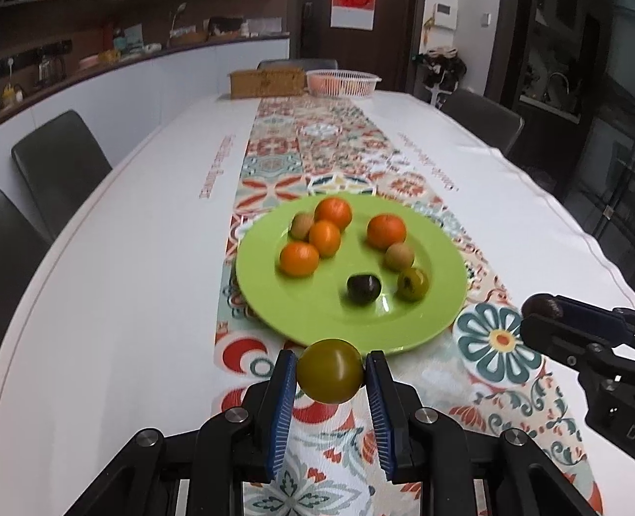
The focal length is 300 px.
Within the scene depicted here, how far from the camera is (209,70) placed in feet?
5.228

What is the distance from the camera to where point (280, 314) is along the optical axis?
0.769 ft

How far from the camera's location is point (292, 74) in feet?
2.970

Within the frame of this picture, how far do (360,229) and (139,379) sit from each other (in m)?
0.270

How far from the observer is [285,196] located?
0.407 m

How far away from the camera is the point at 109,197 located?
43.0 cm

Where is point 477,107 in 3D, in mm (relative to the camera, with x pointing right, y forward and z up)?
(474, 741, 467)

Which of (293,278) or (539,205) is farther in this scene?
(539,205)

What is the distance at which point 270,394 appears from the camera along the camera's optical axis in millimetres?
86

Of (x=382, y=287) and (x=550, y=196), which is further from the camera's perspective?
(x=550, y=196)

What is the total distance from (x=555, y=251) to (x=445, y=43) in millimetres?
2338

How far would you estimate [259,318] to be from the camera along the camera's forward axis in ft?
0.830

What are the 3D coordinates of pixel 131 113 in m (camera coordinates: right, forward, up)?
(-1.011, 1.285, 0.808)

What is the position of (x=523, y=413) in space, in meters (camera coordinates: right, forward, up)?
(0.167, 0.178, -0.122)

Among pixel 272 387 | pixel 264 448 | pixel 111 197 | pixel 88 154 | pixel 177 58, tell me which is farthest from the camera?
pixel 177 58

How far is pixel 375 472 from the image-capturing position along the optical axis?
158mm

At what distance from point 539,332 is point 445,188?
371 millimetres

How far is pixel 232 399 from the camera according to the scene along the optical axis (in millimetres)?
196

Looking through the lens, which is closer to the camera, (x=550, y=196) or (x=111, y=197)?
(x=111, y=197)

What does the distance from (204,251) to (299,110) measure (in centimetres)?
62.0

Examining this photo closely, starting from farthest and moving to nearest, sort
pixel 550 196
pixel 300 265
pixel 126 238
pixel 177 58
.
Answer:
pixel 177 58, pixel 550 196, pixel 126 238, pixel 300 265

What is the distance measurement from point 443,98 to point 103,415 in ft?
8.015

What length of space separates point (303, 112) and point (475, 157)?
46.2 centimetres
